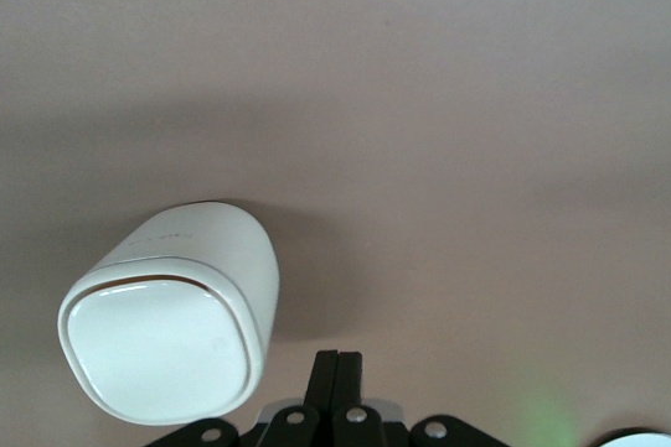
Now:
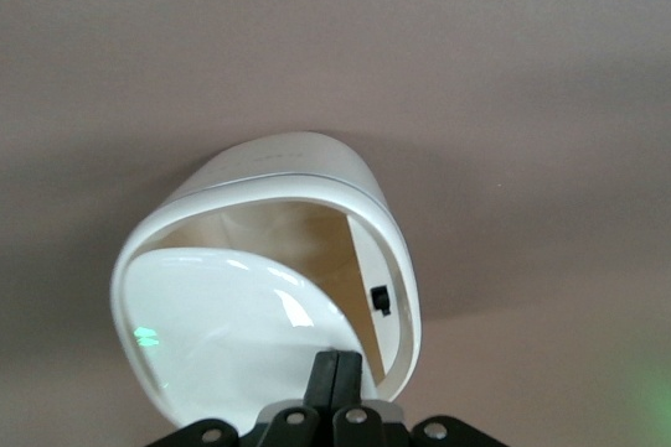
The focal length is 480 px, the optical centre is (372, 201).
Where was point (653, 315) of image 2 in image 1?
[501, 345]
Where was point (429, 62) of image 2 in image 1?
[309, 154]
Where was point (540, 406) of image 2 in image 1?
[413, 410]
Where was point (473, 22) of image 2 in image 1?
[340, 128]
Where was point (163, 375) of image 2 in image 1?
[89, 375]
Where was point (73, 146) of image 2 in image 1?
[53, 203]
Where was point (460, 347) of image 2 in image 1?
hidden
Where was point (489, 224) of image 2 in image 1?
[362, 271]
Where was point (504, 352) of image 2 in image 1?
[381, 366]
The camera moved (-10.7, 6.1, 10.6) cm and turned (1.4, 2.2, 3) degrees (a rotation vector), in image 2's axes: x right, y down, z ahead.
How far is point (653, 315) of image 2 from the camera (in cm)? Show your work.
In image 1: (501, 345)
Lens distortion: small
With the camera's turn undone = (501, 345) rotated by (-1.4, -2.2, -3) degrees = (490, 350)
Shift in x = 490 − 653 = -163 px
Pixels from centre = 490 − 372 = 118 px
Depth = (focal length × move right − pixels from centre × move ahead) / shift = (480 × (-10.7) − 118 × 10.6) / (-163) = (-5136 − 1250.8) / (-163) = -6386.8 / (-163) = 39.2 cm
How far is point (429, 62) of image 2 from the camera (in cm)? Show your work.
In image 1: (309, 154)
Lens distortion: small
With the camera's turn undone = (309, 154) rotated by (-1.4, -2.2, -3) degrees = (288, 169)
Shift in x = 288 − 429 = -141 px
Pixels from centre = 288 − 372 = -84 px
Depth = (focal length × move right − pixels from centre × move ahead) / shift = (480 × (-10.7) − (-84) × 10.6) / (-141) = (-5136 − (-890.4)) / (-141) = -4245.6 / (-141) = 30.1 cm
